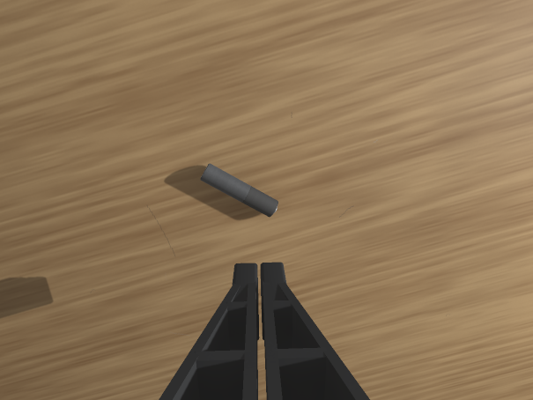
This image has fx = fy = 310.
The approach depth from the fingertips to the battery at column 240, row 190 is about 5 centimeters.
To line the gripper up with the point at column 333, row 329, it should move 5 centimeters right and 7 centimeters down.
The sideways correction needed to align the end effector with the battery at column 240, row 190 is 1 centimeter left.
Distance from the claw tips to the point at column 50, row 370 is estimated at 18 centimeters.
The straight-line distance between the gripper tips and the point at column 8, row 339 is 18 centimeters.
The axial distance from the jaws to the point at column 333, row 329 is 5 centimeters.
